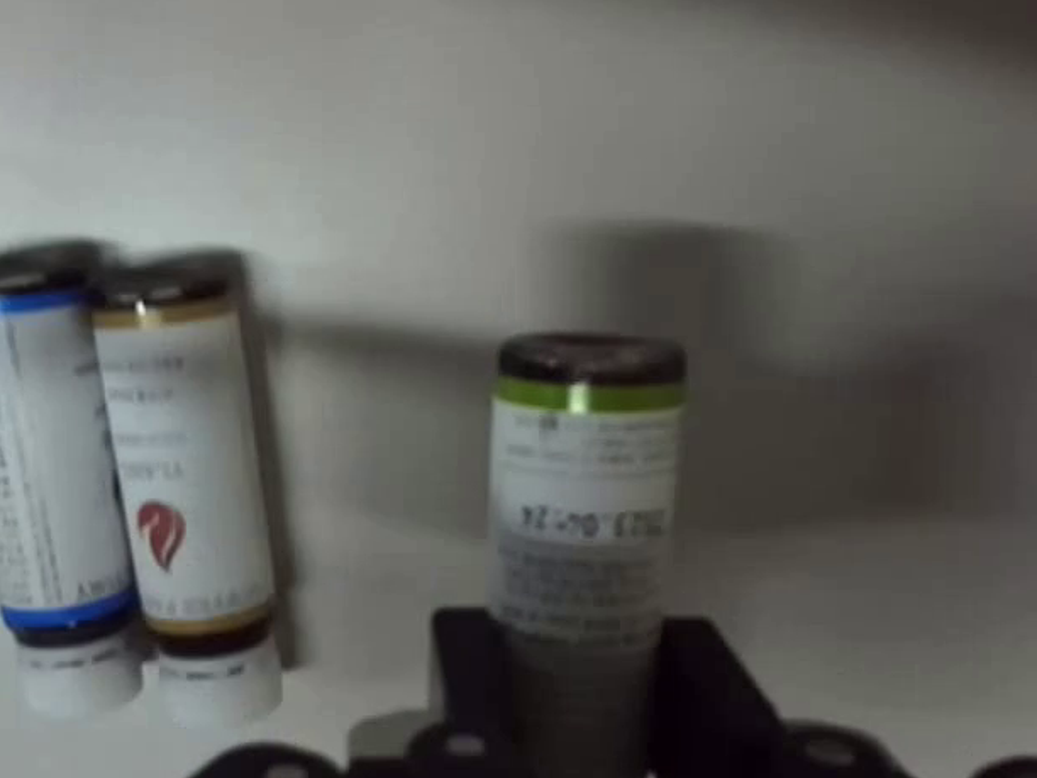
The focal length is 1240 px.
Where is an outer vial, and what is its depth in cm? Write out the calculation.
Position in the image: (587, 397)
Opposite edges: (493, 577), (662, 586)
Size in the image = √((662 − 493)² + (586 − 577)²) = 169 px
Physical size ≈ 2.1 cm
Distance = focal length × physical size ÷ size in the image = 1240 × 2.1 ÷ 169 = 15.4 cm
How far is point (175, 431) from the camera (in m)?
0.203
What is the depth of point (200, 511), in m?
0.207
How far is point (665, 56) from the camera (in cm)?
19.9
